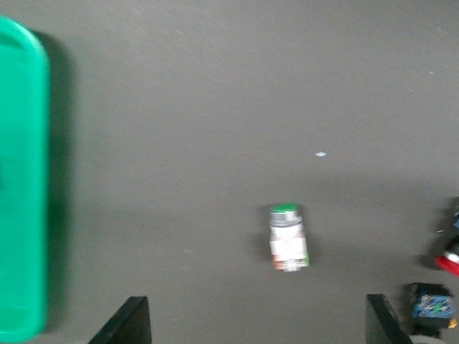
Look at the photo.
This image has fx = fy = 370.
**Question:** How far is the green tray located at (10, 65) from where the fingertips are? Use a full sentence.
**Answer:** From the end effector fingertips to the green tray it is 35.8 centimeters.

